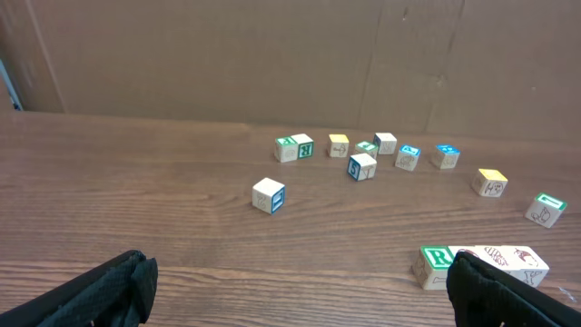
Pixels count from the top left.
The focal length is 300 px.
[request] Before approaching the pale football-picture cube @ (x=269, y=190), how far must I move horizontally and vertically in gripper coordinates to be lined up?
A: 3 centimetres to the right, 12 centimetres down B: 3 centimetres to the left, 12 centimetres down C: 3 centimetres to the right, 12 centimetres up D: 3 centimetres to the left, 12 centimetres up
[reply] B: 3 centimetres to the left, 12 centimetres down
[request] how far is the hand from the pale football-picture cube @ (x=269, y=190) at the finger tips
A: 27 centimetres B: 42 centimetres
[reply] A: 27 centimetres
